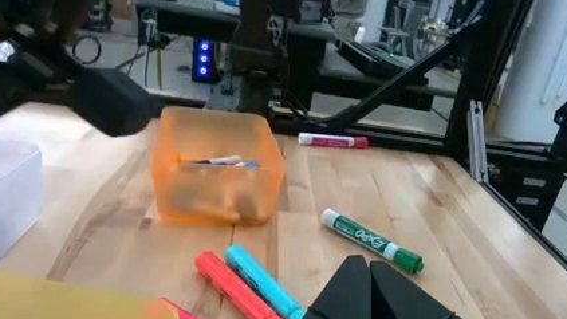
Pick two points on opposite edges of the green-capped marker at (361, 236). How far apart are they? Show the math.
Actual span ≈ 12.0 cm
Opposite edges: (322, 215), (423, 269)
Apparent span = √((423 − 322)² + (269 − 215)²) = 115 px
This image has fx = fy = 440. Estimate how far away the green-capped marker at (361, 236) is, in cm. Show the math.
Depth = focal length × actual span / apparent span = 440 × 12.0 / 115 = 45.9 cm
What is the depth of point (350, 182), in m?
0.59
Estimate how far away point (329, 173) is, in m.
0.61
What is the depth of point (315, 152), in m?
0.68
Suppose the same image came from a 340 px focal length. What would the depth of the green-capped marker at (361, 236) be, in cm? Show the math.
Depth = focal length × actual span / apparent span = 340 × 12.0 / 115 = 35.5 cm
